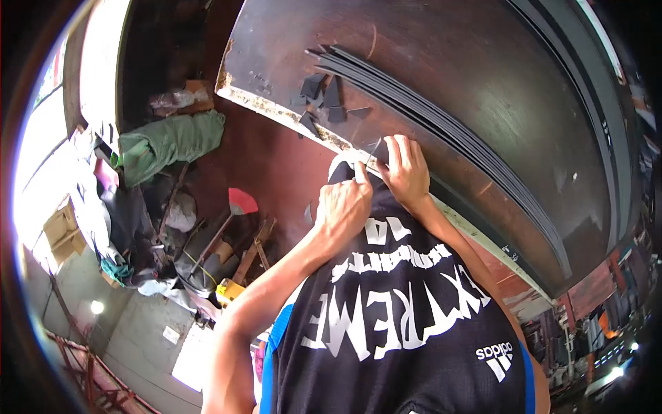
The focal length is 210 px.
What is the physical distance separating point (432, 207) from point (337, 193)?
0.598 ft

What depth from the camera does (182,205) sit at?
1756 mm

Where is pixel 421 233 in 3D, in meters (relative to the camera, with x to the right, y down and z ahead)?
(0.137, 0.044, 0.350)

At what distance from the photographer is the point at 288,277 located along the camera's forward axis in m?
0.282

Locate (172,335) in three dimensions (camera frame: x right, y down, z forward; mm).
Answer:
(-2286, 1718, 1745)

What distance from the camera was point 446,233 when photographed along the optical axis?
35.2cm

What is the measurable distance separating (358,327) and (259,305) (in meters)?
0.155

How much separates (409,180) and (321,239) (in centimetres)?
17.7

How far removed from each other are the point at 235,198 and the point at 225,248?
16.69 inches

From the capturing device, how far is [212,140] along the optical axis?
1199 mm

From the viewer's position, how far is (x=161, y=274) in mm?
1608

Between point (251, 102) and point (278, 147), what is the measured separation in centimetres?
112.5

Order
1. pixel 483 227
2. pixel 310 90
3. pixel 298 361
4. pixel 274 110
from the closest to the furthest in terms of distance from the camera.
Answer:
pixel 298 361
pixel 310 90
pixel 274 110
pixel 483 227

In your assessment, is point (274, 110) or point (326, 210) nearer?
point (326, 210)

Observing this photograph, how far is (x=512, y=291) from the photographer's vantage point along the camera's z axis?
64.82 inches

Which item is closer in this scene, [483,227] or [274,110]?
[274,110]

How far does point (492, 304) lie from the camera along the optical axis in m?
0.196

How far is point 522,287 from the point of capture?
154.9 centimetres

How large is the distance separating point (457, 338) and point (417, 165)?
274 mm

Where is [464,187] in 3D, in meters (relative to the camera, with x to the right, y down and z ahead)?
(0.255, -0.042, 0.391)

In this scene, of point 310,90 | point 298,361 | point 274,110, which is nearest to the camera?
point 298,361

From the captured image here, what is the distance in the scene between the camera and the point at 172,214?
1688mm
